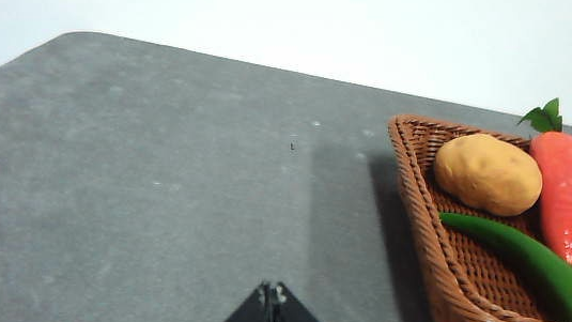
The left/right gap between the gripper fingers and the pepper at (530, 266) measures 18.1 centimetres to the right.
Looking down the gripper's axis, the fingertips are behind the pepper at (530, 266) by 18.9 centimetres.
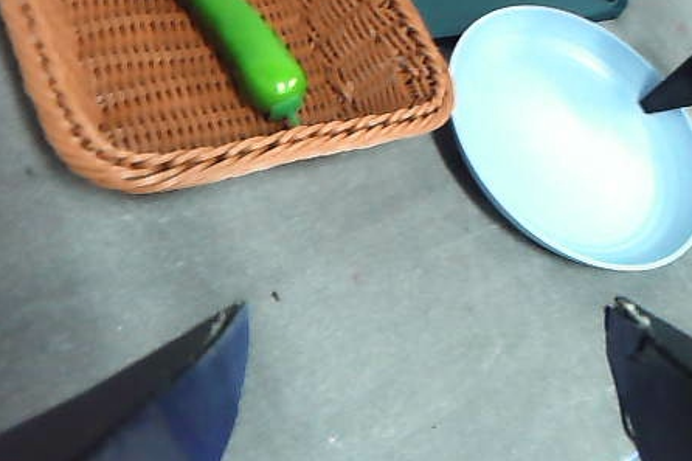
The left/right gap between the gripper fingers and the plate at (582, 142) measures 10.5 centimetres to the right.
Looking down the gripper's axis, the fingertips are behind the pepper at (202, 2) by 25.8 centimetres.
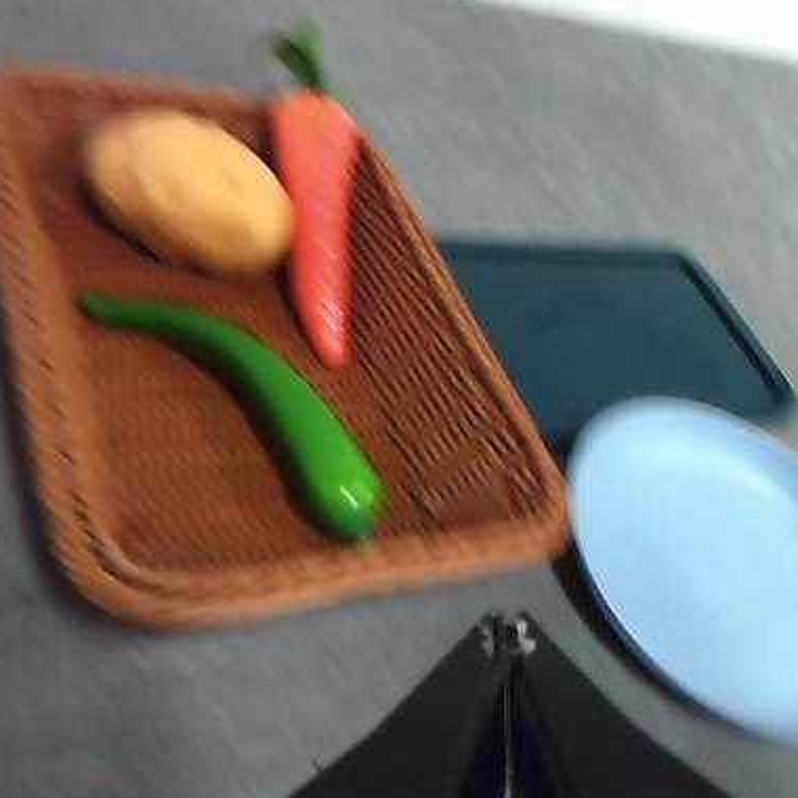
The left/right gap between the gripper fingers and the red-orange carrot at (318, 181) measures 9.1 centimetres to the left.
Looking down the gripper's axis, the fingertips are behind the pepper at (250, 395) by 27.1 centimetres.
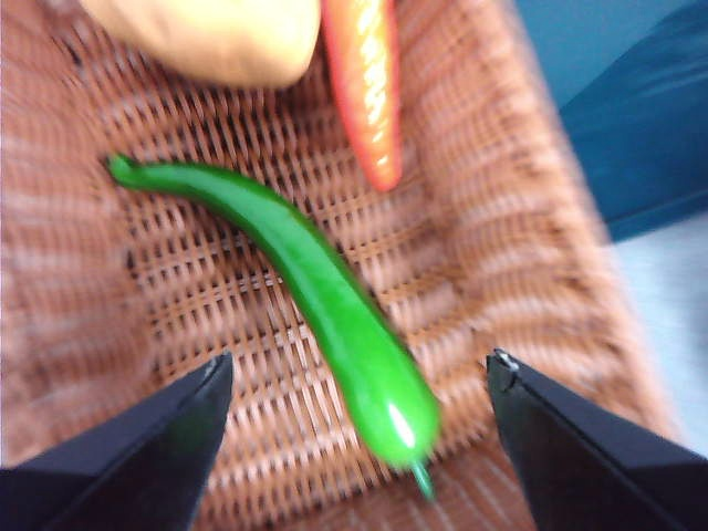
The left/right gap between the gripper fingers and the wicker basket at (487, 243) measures 5.6 centimetres to the right.
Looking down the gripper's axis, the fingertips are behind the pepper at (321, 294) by 6.2 centimetres.
